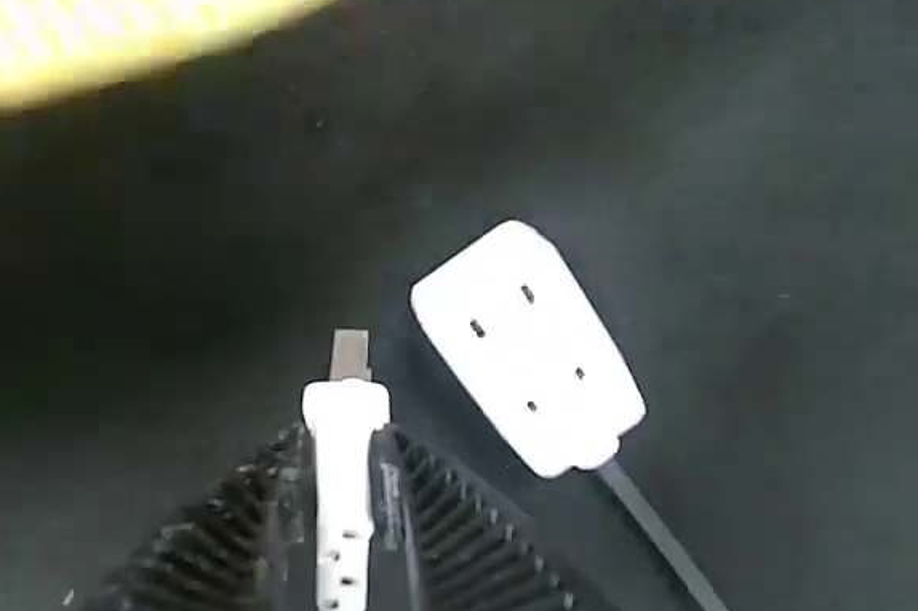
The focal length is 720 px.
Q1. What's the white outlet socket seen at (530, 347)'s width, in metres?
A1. I'd put it at 0.032 m.

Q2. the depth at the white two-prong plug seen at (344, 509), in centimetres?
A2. The white two-prong plug seen at (344, 509) sits about 12.5 cm away.

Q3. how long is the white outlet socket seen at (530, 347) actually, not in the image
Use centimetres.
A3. It's 5.5 cm long.

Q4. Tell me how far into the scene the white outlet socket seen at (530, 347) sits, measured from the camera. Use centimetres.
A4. Estimated at 14.5 cm.

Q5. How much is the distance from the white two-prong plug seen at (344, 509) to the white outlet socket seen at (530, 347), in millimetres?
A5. Around 50 mm.

